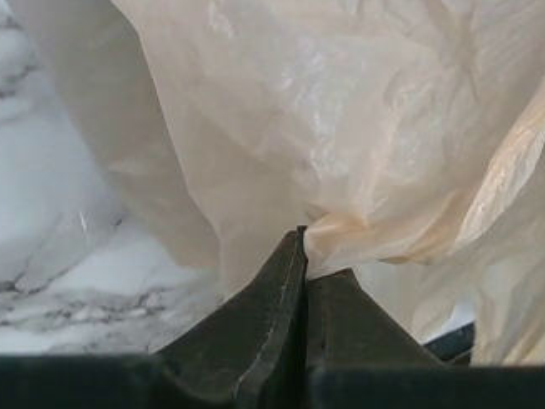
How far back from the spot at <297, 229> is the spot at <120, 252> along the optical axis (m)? 0.124
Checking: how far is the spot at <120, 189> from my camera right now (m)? 0.258
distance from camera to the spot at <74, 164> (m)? 0.253
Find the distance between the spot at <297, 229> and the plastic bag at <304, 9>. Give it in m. 0.055
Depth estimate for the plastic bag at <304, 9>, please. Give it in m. 0.157
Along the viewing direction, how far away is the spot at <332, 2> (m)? 0.157
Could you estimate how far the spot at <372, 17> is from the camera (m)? 0.155
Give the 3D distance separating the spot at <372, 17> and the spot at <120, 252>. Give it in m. 0.154
